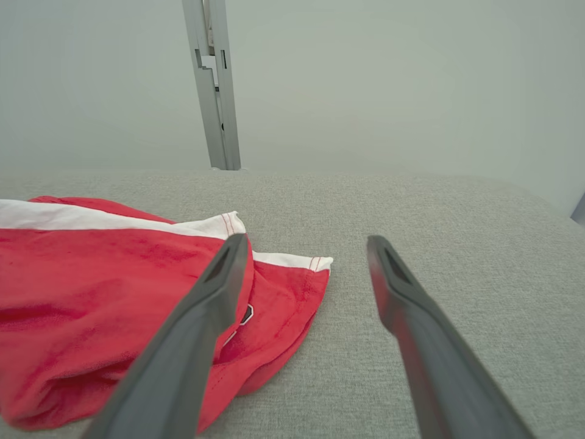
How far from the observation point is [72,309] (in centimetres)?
19.2

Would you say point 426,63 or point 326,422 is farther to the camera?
point 426,63

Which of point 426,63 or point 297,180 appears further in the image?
point 426,63

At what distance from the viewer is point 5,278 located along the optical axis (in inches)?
8.26

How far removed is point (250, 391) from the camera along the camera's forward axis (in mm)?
171

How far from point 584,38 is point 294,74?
60.7cm

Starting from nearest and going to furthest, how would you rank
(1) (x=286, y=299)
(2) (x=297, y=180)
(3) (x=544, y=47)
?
(1) (x=286, y=299) < (2) (x=297, y=180) < (3) (x=544, y=47)

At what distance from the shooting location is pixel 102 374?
0.164 metres

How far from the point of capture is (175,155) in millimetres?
741

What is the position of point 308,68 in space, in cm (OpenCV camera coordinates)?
(3.5, -31.9, 62.9)

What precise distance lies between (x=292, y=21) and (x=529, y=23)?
1.558 feet

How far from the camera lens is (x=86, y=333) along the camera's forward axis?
0.550 ft

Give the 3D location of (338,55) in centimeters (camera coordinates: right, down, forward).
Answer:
(9.6, -33.9, 61.4)

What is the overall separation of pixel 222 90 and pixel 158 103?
0.490 ft

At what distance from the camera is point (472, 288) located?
24.4 cm

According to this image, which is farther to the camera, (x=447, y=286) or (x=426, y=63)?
(x=426, y=63)

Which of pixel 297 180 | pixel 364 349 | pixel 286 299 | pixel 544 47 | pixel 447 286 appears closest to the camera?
pixel 364 349

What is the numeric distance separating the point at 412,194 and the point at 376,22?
1.338 ft

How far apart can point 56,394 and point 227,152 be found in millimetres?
637

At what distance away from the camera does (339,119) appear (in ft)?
2.248

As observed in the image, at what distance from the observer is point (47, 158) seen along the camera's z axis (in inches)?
29.64

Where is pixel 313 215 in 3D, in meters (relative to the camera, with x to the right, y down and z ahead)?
(0.023, -0.005, 0.328)

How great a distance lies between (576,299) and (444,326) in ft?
0.869
